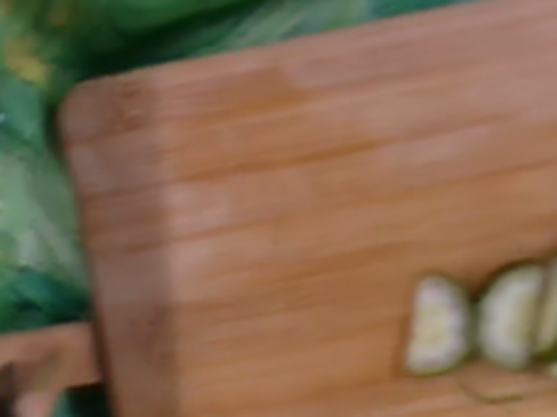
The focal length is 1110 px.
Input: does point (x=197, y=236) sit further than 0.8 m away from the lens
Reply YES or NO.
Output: NO
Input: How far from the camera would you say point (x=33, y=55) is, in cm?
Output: approx. 36.9 cm
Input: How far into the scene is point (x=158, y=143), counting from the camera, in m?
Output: approx. 0.374 m
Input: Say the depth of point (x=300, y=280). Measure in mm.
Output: approx. 382 mm
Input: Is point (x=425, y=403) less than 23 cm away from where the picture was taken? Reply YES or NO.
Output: NO
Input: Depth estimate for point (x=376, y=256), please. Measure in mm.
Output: approx. 385 mm
